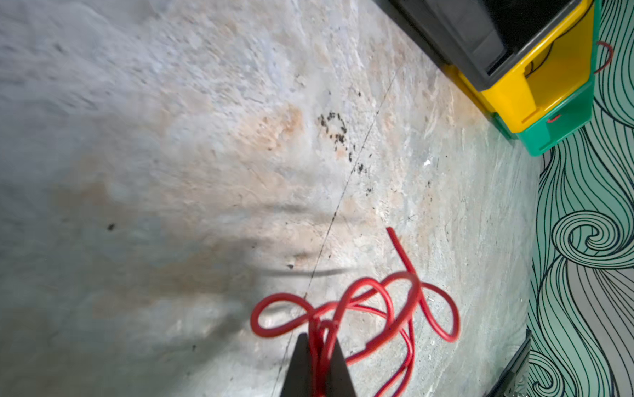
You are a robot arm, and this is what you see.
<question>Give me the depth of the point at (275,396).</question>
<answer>4.4 inches</answer>
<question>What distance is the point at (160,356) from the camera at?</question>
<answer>3.2 inches</answer>
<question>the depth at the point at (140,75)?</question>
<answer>3.0 inches</answer>
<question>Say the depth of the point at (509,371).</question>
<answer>17.1 inches</answer>
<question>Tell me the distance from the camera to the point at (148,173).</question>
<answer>3.1 inches</answer>
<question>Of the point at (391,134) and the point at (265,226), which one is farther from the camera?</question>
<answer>the point at (391,134)</answer>
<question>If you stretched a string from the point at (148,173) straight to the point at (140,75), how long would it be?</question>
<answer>1.1 inches</answer>
